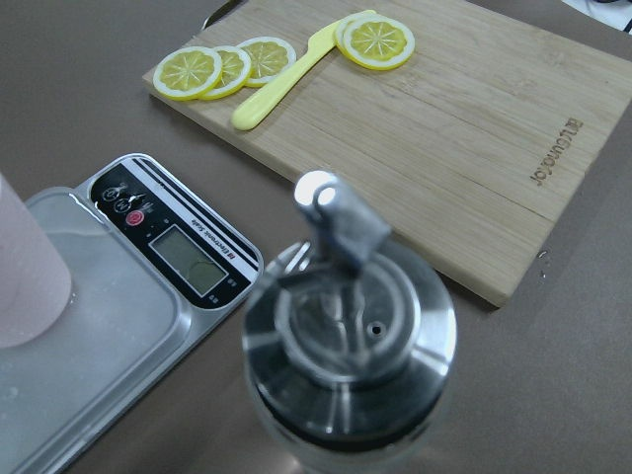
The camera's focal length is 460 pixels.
(1) Measure the straight-line distance from point 60,279 to point 237,427. Answer in centimeters. Format: JSON
Solution: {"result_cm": 12.4}
(2) Figure out whether point 241,85 or point 541,354 is nearer the camera. Format: JSON
Solution: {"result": "point 541,354"}
(3) Guess how far point 171,169 is from the lens. Answer in centimeters. Format: JSON
Solution: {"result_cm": 34.9}
(4) Give the 3D distance separating point 297,276 and point 241,85. Answer in centimeters. Format: JSON
Solution: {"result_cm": 29.2}
(5) What's the distance from my viewpoint to point 325,275 in centimeters? Format: JSON
Solution: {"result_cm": 9.0}
(6) What's the z-distance of point 60,279 from the camera in centimeters? Format: JSON
Solution: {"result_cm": 24.2}
(7) How far does the camera sit from point 237,427 in centimeters? Format: JSON
Solution: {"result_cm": 25.1}
(8) What's the z-distance of point 297,276 from the camera in centimeters? Format: JSON
Solution: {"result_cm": 10.1}
